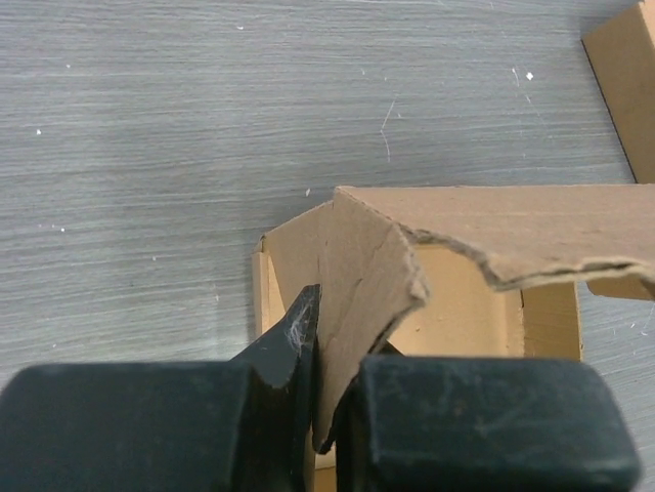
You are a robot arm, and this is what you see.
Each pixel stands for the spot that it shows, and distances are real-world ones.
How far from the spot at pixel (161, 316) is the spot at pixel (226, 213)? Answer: ~3.6 inches
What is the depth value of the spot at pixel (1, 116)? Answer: 11.1 inches or so.
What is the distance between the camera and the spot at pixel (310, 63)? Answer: I'd say 13.4 inches.
